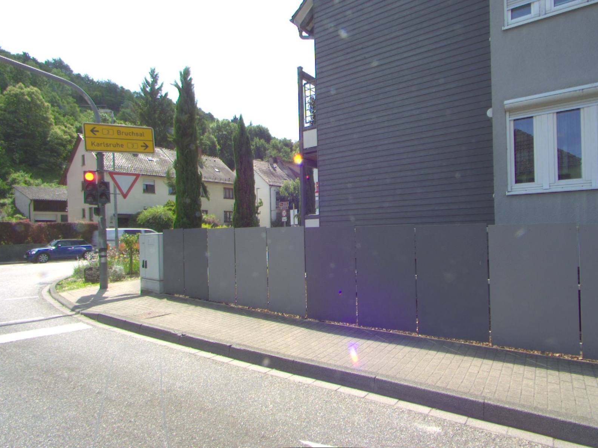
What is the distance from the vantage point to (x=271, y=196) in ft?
170

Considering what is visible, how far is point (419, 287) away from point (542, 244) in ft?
5.00

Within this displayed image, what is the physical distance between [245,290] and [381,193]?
3883mm

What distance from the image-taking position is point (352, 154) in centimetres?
903

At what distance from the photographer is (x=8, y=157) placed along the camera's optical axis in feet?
195

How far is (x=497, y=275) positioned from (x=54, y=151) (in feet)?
253

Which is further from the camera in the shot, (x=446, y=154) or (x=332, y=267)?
(x=446, y=154)

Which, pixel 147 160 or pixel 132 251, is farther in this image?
pixel 147 160

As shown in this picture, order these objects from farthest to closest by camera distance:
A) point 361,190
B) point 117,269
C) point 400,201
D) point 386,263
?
point 117,269 > point 361,190 > point 400,201 > point 386,263

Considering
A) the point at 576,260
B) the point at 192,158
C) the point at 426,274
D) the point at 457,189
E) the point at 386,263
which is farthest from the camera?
the point at 192,158

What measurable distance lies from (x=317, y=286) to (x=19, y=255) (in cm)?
2746

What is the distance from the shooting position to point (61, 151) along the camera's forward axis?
2467 inches

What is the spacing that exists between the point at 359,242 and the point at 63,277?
11.5 meters

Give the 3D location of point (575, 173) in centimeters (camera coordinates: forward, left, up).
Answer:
(554, -435, 76)

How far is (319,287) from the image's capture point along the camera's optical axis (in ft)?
18.7

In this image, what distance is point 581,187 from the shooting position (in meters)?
5.32

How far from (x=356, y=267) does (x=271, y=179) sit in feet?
159

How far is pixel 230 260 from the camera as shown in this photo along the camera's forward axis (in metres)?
7.08

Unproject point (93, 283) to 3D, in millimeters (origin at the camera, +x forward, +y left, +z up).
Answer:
(11218, 6064, -1708)

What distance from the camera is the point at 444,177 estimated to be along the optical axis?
770 cm

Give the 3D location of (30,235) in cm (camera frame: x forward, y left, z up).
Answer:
(2634, 1835, -78)

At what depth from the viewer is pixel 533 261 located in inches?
159

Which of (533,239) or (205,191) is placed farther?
(205,191)
